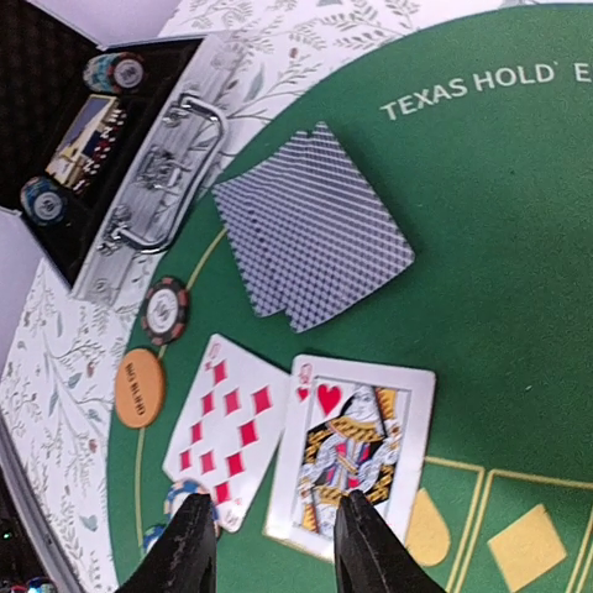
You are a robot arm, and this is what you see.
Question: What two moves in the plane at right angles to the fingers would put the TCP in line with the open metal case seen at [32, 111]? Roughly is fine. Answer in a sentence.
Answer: I'd say 238 mm left and 104 mm up.

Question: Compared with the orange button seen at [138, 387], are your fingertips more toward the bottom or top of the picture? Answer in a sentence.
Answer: The fingertips are nearer the bottom of the picture than the orange button seen at [138, 387].

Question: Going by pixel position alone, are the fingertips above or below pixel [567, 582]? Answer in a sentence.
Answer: In the picture, the fingertips are above pixel [567, 582].

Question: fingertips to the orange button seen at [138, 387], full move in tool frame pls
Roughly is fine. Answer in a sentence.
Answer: You'd move 79 mm left, 66 mm down and 133 mm forward.

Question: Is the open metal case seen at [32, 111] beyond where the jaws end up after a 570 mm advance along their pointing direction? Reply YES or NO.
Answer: NO.

